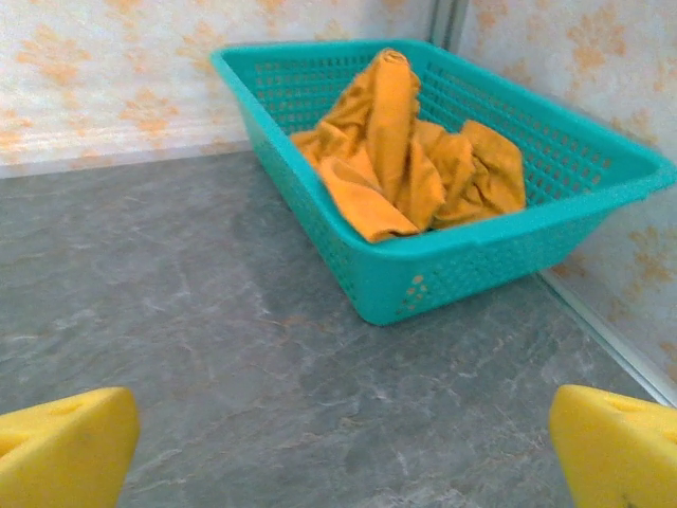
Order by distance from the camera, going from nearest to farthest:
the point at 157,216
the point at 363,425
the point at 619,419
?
the point at 619,419 < the point at 363,425 < the point at 157,216

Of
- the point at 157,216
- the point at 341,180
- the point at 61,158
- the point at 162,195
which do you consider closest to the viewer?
the point at 341,180

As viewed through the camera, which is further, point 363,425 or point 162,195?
point 162,195

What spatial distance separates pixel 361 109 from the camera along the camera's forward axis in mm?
357

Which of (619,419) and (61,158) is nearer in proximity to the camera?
(619,419)

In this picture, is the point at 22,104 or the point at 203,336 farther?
the point at 22,104

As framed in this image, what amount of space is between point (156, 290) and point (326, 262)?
0.129 meters

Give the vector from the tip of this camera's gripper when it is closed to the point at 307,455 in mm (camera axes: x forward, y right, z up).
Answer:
(129, -20, -76)

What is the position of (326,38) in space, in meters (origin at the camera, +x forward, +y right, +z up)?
(0.476, -0.019, 0.245)

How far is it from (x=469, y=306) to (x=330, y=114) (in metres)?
0.213

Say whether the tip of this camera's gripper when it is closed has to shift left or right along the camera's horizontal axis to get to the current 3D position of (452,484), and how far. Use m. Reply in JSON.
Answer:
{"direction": "right", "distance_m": 0.057}

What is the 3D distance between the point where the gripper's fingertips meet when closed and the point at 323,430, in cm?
15.6

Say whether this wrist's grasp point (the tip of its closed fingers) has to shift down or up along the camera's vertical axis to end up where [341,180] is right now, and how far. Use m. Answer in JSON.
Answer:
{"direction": "up", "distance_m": 0.070}

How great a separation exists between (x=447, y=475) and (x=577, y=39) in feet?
1.206

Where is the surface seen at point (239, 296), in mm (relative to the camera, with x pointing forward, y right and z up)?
(306, -76, -34)

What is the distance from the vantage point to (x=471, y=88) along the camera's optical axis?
0.425 m

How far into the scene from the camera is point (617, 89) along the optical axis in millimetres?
335

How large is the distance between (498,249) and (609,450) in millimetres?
195

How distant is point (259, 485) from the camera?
20.9cm

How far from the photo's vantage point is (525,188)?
385 millimetres

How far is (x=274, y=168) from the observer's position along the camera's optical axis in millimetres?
378

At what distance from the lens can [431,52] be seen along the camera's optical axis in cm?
47.4

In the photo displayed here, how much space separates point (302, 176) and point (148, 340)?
14.9cm

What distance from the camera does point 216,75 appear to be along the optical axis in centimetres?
45.6

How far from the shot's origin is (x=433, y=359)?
275 millimetres

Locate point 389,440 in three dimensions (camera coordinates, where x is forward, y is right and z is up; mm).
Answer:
(232, 26, -107)

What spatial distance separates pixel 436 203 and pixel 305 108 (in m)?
0.229
